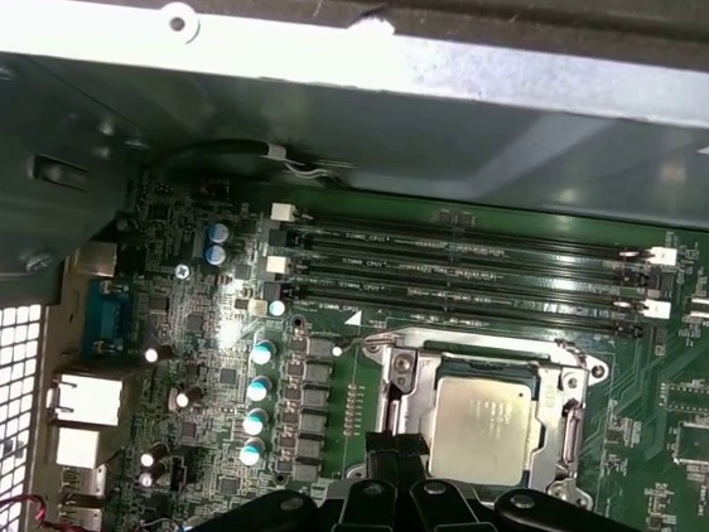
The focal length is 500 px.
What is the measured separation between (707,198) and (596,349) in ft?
0.260

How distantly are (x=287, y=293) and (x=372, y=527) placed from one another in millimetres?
115

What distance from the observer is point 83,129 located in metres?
0.132

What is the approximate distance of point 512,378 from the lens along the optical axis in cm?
20.1

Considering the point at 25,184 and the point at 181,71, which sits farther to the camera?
the point at 25,184

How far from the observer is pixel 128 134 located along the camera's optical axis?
148mm

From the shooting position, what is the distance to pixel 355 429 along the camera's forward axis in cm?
20.8

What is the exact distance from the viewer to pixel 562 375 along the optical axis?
0.200m

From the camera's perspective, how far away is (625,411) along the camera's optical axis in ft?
0.675

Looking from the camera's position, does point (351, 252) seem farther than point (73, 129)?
Yes

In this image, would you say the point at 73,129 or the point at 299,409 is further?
the point at 299,409

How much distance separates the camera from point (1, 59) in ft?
0.314

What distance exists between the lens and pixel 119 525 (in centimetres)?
20.9

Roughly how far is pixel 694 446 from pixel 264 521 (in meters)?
0.195

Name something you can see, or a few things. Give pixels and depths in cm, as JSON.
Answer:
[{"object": "glossy green circuit board", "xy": [188, 333], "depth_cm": 20.9}]

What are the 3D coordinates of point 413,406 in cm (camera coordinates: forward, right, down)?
(20.0, 2.4, 5.6)

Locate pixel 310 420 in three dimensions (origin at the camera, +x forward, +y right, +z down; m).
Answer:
(0.202, -0.018, 0.062)

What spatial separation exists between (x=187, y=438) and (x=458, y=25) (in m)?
0.200
